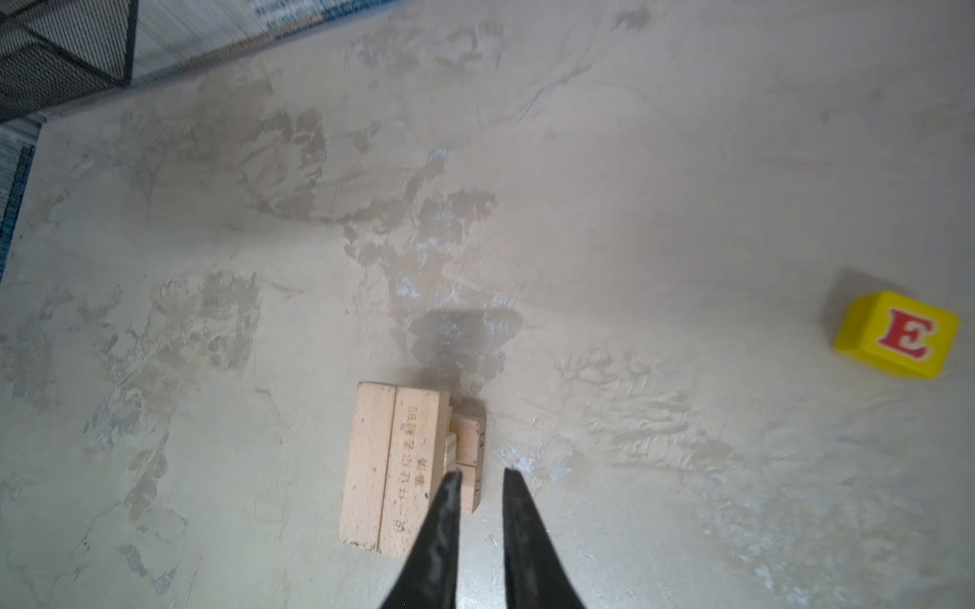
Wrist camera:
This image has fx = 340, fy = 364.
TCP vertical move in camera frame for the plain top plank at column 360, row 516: down
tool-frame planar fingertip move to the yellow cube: right 7.3 inches, up 0.3 inches
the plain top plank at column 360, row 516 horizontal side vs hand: left
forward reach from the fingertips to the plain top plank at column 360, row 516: 1.9 inches
